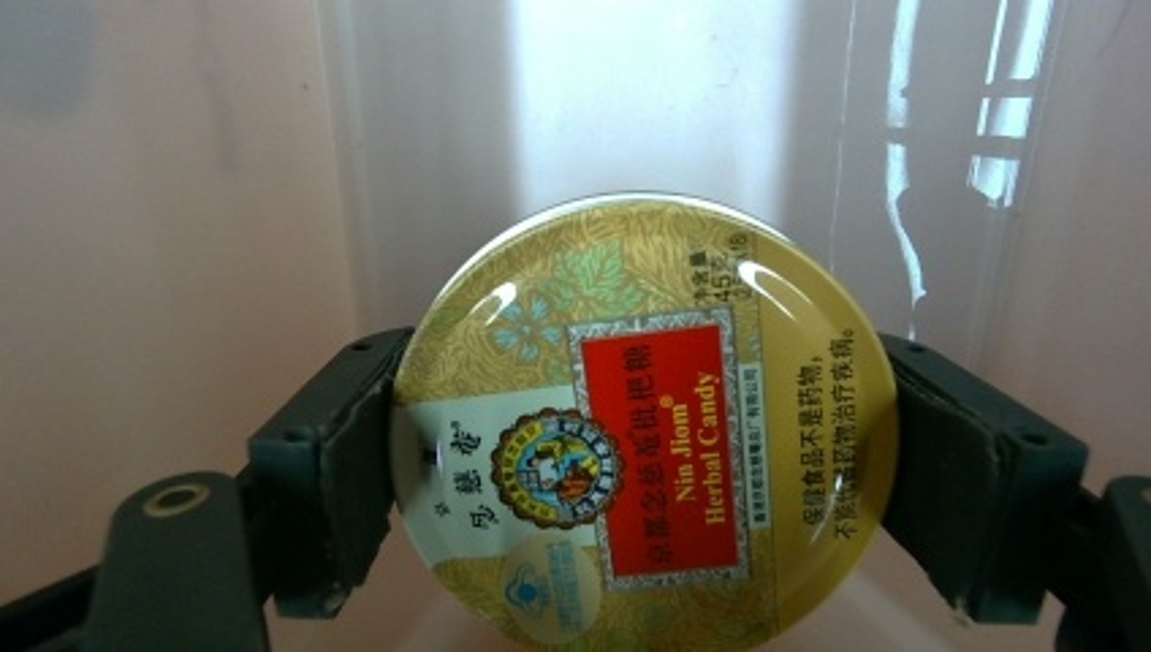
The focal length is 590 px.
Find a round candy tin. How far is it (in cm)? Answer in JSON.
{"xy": [644, 441], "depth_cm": 6.8}
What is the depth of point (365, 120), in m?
0.122
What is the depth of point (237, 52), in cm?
12.2
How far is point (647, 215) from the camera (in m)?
0.065
